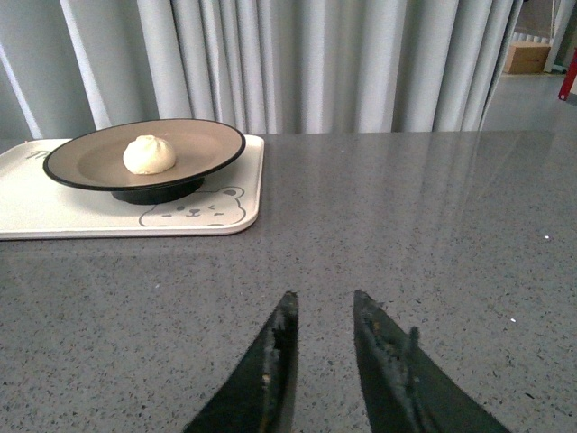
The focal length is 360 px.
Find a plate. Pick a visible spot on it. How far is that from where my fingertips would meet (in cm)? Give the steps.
Where the fingertips would meet: pixel (316, 301), depth ≈ 10.0 cm
Plate: pixel (87, 162), depth ≈ 43.0 cm
Ahead = object depth - fingertip depth = 43.0 - 10.0 = 33.0 cm
Right of the fingertips ≈ -25.1 cm
Down from the fingertips ≈ -9.3 cm
Straight-line distance = sqrt(ahead^2 + right^2 + down^2) = sqrt(33.0^2 + (-25.1)^2 + (-9.3)^2) = 42.5 cm
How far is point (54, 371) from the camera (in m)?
0.231
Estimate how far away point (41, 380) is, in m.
0.226
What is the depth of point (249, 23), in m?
0.526
